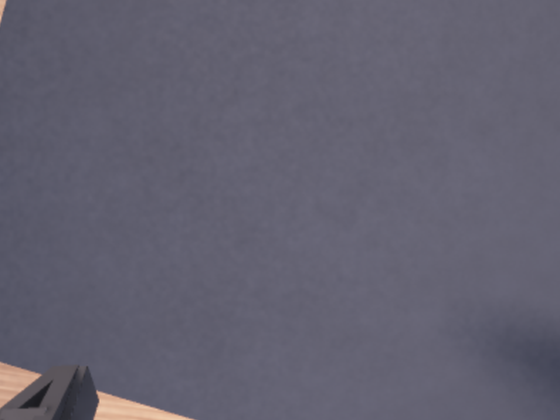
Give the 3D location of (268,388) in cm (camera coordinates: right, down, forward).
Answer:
(-0.3, 4.7, 20.6)

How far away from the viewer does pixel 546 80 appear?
150 millimetres

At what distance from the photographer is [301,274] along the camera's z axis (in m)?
0.18

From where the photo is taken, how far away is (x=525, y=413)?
0.21 m

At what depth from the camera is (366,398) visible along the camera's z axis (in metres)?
0.21

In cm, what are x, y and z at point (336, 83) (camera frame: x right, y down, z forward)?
(1.1, -2.5, 15.3)

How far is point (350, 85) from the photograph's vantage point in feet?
0.50

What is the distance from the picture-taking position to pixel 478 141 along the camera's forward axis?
15.9 cm

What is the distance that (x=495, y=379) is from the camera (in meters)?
0.20

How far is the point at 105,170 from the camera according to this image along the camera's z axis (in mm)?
168

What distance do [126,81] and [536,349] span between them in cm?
12.0

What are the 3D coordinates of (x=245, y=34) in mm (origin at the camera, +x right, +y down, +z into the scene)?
(-6, -33, 148)

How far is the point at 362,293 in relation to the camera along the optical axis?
0.18 m
